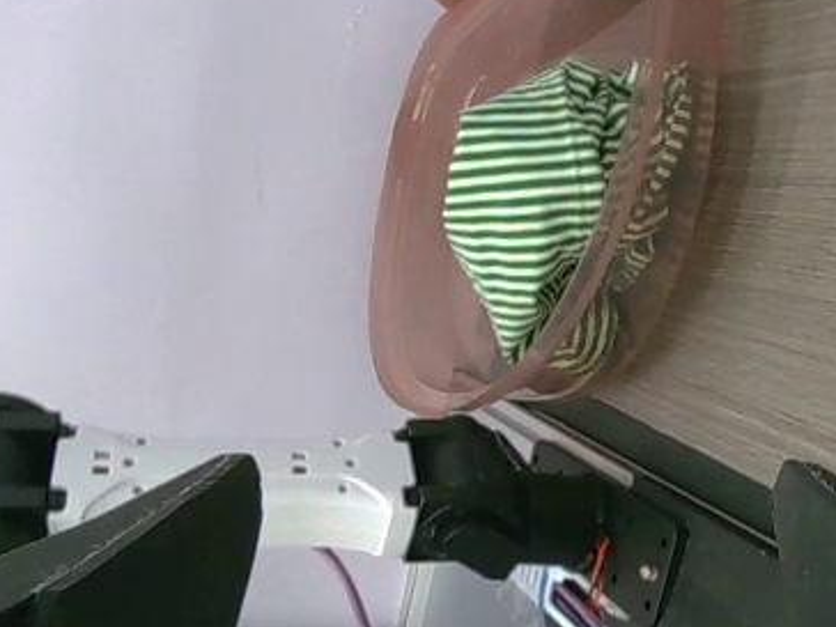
Q1. please estimate depth for the striped cloth near 538,148
Measure in cm. Just the number.
A1. 51.8

Q2. Relative to my fingertips, how far to the side is the striped cloth near 538,148, in cm? Just the number. Positive means right.
A2. 0.6

